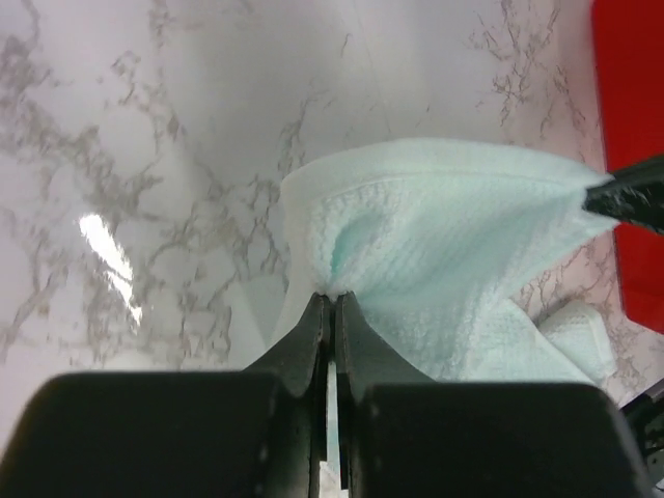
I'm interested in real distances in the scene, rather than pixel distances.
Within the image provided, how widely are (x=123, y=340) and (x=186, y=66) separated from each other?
14.0 cm

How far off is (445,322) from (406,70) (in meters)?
0.148

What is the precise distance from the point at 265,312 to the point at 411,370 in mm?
165

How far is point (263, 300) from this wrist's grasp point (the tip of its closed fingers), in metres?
0.092

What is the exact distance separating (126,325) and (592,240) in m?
0.333

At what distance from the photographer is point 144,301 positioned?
0.208 m

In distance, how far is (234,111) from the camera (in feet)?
0.669

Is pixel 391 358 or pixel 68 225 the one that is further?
pixel 68 225

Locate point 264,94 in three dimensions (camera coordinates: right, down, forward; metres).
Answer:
(-0.038, -0.080, 0.207)

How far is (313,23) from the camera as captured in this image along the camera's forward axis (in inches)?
8.21

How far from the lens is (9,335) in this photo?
189mm

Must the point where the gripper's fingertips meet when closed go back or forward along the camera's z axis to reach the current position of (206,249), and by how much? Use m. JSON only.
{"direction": "forward", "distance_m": 0.064}

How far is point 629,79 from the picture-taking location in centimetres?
26.0

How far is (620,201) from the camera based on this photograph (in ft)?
0.607

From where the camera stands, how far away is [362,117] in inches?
9.00

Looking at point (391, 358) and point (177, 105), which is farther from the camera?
point (177, 105)

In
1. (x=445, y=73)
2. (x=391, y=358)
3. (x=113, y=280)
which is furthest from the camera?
(x=445, y=73)

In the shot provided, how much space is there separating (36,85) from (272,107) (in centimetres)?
10.3

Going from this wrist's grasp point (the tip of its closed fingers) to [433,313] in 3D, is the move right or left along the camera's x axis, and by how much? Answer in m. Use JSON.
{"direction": "right", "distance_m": 0.040}

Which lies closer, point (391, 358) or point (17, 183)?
point (391, 358)

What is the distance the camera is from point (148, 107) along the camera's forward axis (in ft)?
0.623

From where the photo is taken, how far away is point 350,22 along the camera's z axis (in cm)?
21.5

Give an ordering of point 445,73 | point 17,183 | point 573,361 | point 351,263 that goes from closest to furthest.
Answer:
point 351,263
point 17,183
point 445,73
point 573,361

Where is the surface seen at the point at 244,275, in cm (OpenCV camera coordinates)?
(-5.1, 1.4, 22.4)

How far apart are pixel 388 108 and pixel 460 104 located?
5.0 cm

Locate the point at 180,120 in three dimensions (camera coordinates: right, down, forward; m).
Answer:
(-0.076, -0.063, 0.196)

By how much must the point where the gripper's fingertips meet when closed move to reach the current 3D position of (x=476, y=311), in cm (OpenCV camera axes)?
(6.0, 0.7, 2.1)
